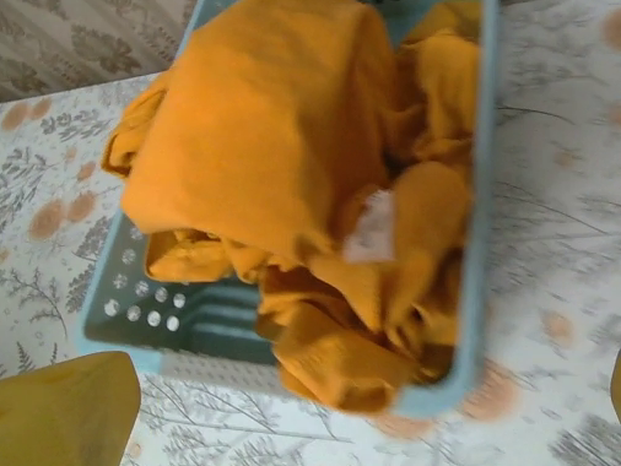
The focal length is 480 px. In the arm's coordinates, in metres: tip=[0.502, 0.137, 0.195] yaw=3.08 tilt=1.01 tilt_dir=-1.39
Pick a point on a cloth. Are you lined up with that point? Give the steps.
Cloth: at (293, 118)
Going straight down, the gripper lands at: (500, 424)
Offset right in the picture ≈ -0.048 m
Offset up in the picture ≈ 0.105 m
Picture right, in the arm's axes = (cos(yaw), sin(yaw)) = (cos(3.08), sin(3.08)) = (-0.998, 0.062)
Picture up, in the arm's axes = (-sin(yaw), cos(yaw)) = (-0.062, -0.998)
Move = offset right × picture right + offset up × picture up = -0.048 × (-0.998, 0.062) + 0.105 × (-0.062, -0.998) = (0.041, -0.108) m
Goal = tip + move = (0.502, 0.137) + (0.041, -0.108) = (0.543, 0.029) m
Distance to move = √(0.041² + (-0.108)²) = 0.116 m
Lined up (within 0.02 m)? 0.116 ≥ 0.02, so no
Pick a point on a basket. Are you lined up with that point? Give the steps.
Basket: at (184, 332)
Going straight down, the gripper lands at: (500, 424)
Offset right in the picture ≈ -0.193 m
Offset up in the picture ≈ 0.061 m
Picture right, in the arm's axes = (cos(yaw), sin(yaw)) = (cos(3.08), sin(3.08)) = (-0.998, 0.062)
Picture up, in the arm's axes = (-sin(yaw), cos(yaw)) = (-0.062, -0.998)
Move = offset right × picture right + offset up × picture up = -0.193 × (-0.998, 0.062) + 0.061 × (-0.062, -0.998) = (0.189, -0.073) m
Goal = tip + move = (0.502, 0.137) + (0.189, -0.073) = (0.691, 0.064) m
Distance to move = √(0.189² + (-0.073)²) = 0.203 m
Lined up (within 0.02 m)? 0.203 ≥ 0.02, so no
